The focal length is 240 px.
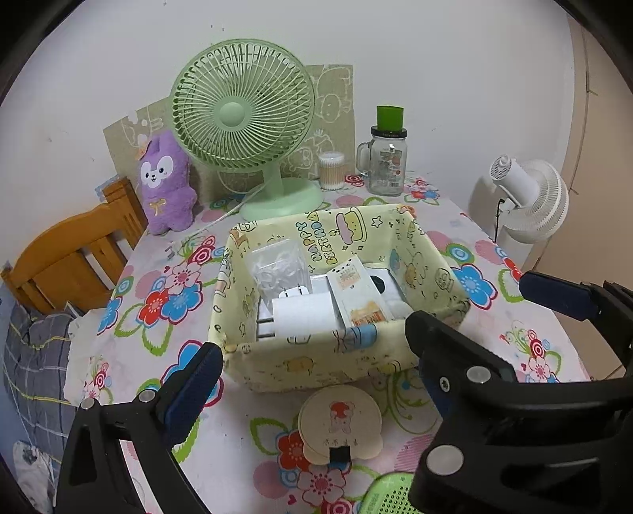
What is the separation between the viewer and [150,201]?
398 mm

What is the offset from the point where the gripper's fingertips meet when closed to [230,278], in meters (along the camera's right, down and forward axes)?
(-0.079, -0.032, 0.077)

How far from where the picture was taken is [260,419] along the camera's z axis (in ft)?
0.651

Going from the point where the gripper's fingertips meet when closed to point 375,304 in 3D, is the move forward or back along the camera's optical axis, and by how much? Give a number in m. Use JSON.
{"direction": "forward", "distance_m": 0.089}

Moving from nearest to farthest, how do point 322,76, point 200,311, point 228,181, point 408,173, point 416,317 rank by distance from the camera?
point 416,317 < point 200,311 < point 322,76 < point 228,181 < point 408,173

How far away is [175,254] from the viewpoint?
39.4cm

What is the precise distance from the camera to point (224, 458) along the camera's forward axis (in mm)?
168

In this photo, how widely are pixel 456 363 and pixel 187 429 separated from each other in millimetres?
96

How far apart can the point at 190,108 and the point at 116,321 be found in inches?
13.65

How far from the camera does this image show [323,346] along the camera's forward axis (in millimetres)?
148

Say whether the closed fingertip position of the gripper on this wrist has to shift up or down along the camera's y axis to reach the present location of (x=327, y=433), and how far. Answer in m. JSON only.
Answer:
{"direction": "down", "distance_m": 0.101}

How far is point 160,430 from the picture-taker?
5.4cm

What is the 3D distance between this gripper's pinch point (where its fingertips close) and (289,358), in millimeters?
32

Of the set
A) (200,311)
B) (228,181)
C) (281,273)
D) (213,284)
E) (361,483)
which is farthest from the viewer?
(228,181)

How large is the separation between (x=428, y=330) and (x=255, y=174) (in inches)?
21.43

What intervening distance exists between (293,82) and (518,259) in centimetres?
143.3

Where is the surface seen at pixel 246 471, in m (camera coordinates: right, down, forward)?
(-0.066, 0.176, 0.160)

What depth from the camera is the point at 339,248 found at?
0.926 ft

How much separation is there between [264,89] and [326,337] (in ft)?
0.967

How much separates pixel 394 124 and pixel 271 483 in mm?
543

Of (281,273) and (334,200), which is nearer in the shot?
(281,273)

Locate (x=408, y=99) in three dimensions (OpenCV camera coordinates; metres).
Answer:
(0.219, -0.437, 0.452)

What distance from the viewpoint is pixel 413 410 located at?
0.192 m

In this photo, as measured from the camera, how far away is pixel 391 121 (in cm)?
36.9

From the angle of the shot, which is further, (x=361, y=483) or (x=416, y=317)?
(x=361, y=483)

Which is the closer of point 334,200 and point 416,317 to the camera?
point 416,317

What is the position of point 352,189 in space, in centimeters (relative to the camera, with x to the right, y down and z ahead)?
(7.3, -18.9, 50.4)
